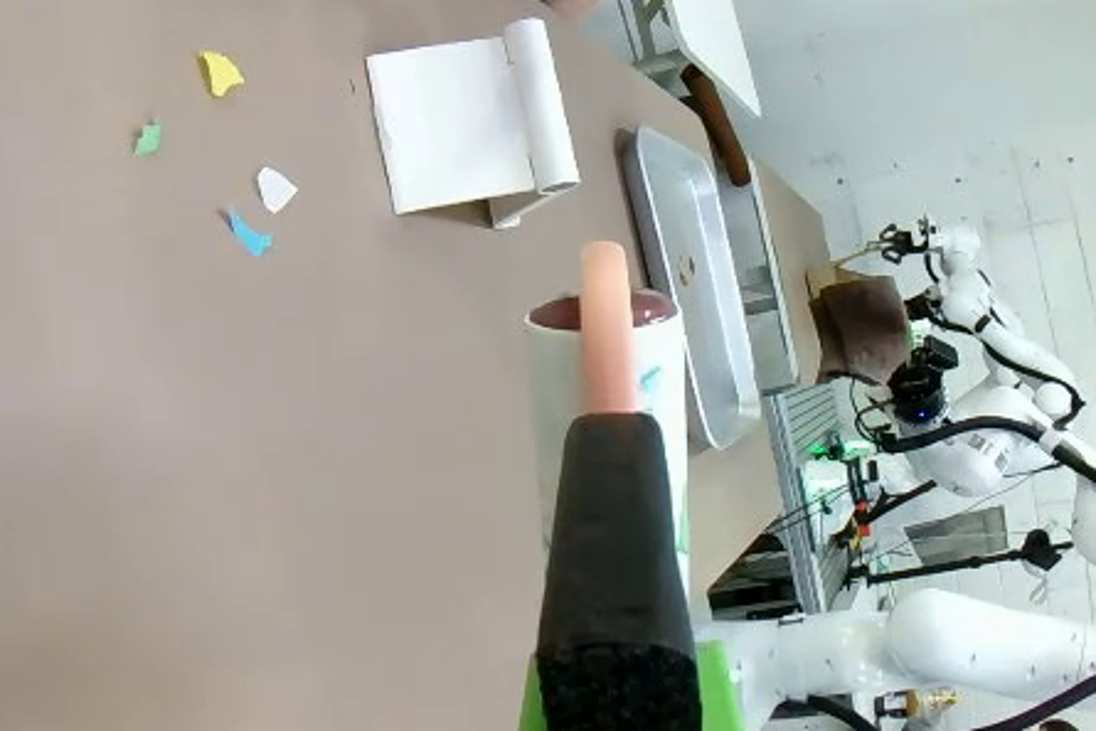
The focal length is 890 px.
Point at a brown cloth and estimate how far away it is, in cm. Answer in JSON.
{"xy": [863, 323], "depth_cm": 107.8}
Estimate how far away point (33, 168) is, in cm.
26.7
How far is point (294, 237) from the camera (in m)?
0.410
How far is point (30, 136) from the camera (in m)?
0.265
